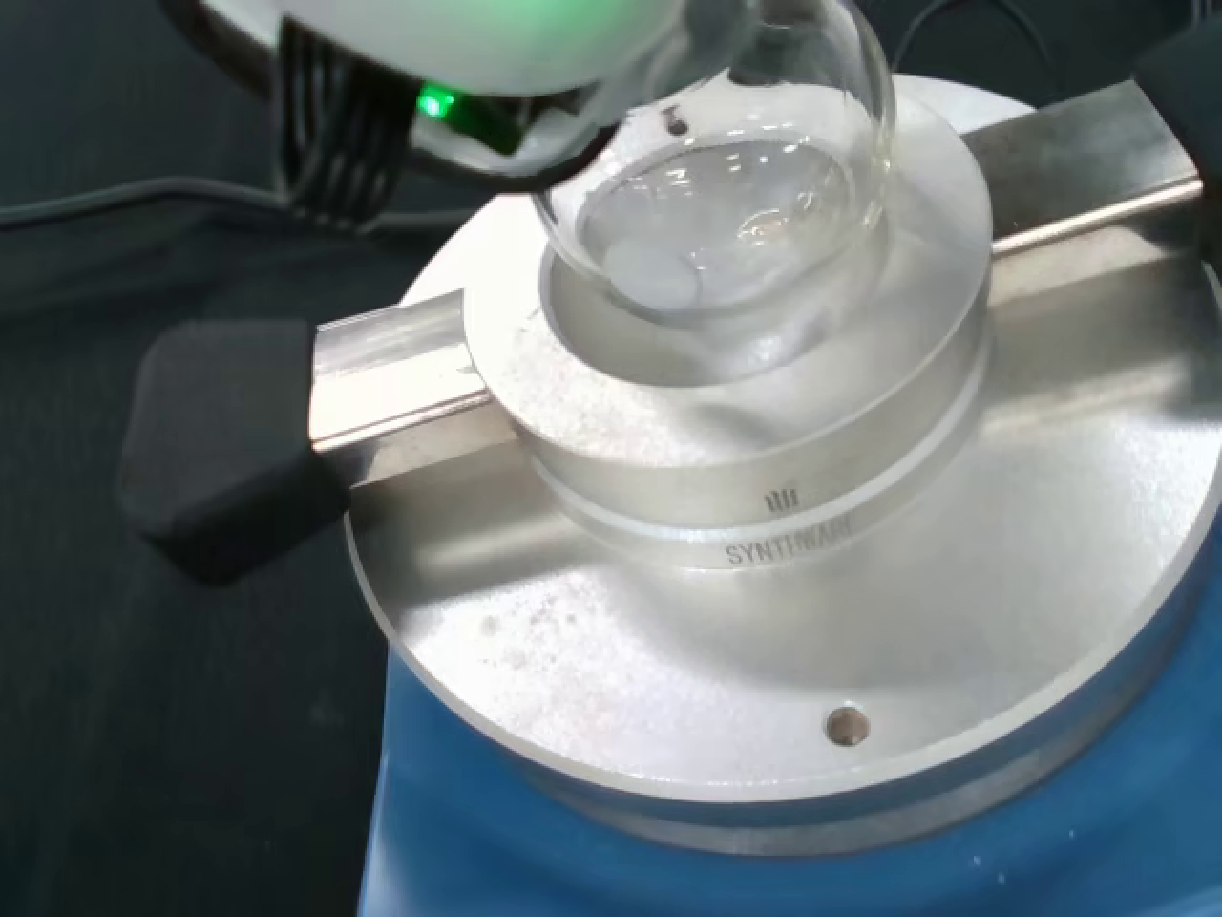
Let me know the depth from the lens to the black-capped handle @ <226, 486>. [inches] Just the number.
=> 7
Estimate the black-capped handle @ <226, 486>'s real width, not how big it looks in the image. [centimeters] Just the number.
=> 3
